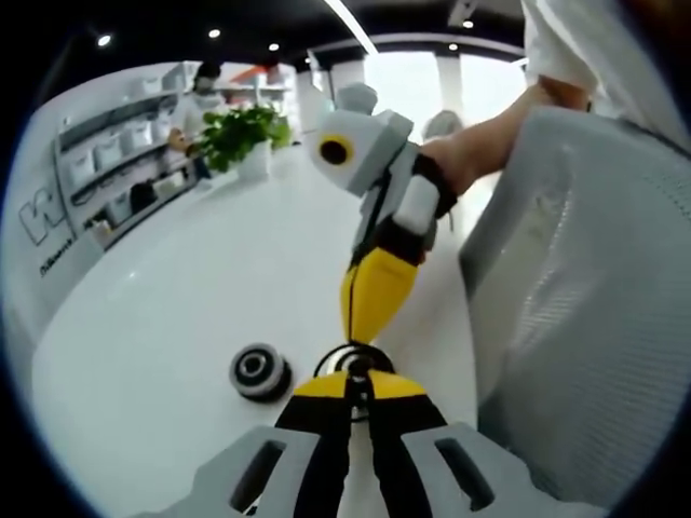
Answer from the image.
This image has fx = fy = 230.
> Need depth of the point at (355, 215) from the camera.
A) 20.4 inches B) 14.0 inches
B)
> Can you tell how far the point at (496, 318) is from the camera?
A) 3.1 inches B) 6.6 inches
B)
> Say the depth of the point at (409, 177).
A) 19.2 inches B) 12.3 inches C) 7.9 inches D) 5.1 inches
D)
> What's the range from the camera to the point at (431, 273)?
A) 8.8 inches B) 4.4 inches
A)
